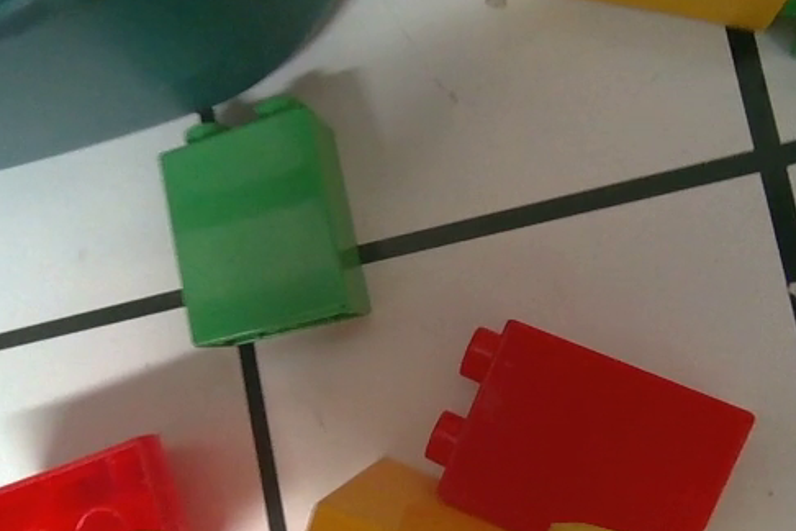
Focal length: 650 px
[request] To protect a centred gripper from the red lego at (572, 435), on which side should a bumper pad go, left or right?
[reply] right
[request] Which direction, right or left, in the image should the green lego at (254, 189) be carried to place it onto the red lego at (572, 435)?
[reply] right
